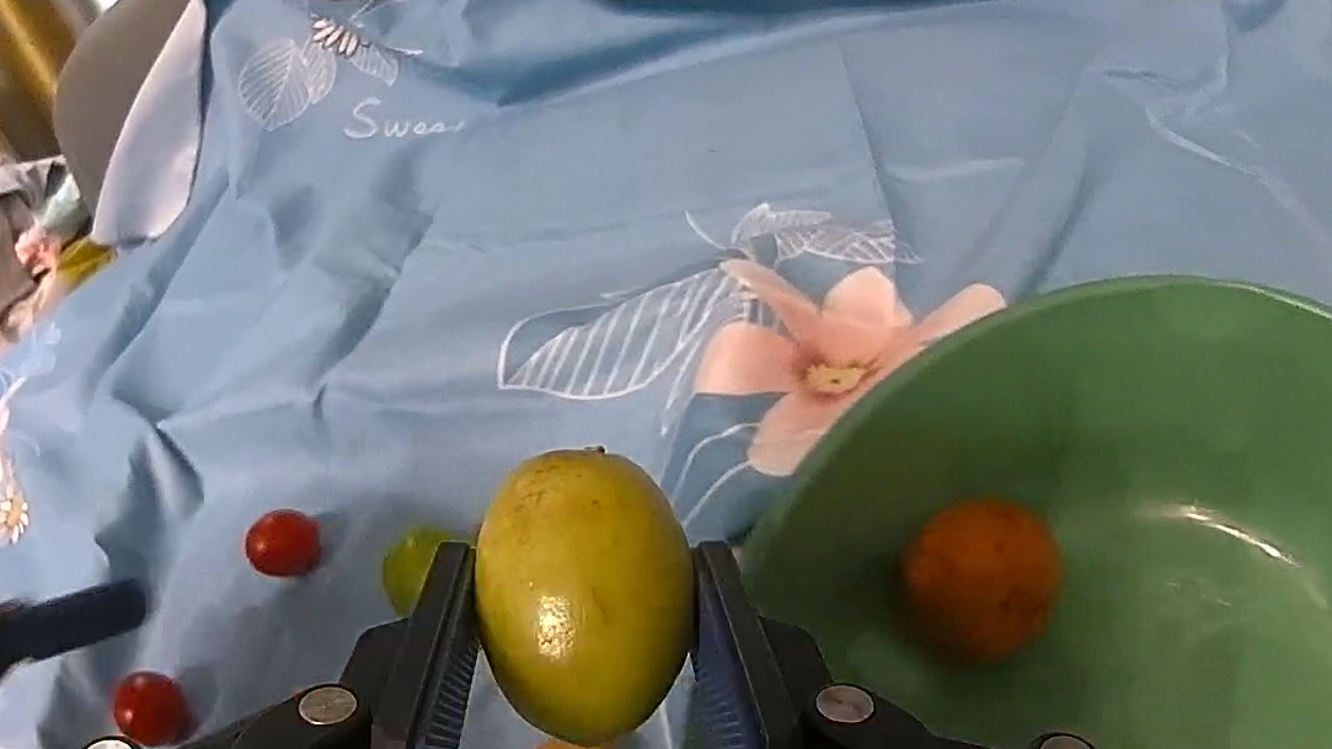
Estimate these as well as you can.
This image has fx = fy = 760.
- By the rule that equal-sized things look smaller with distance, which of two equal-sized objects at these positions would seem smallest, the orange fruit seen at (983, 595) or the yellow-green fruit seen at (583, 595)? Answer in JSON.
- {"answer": "the orange fruit"}
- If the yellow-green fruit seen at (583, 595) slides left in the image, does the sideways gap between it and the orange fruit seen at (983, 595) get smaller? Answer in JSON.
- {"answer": "no"}
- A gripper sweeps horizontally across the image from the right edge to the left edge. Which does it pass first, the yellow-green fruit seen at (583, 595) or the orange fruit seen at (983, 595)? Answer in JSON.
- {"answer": "the orange fruit"}
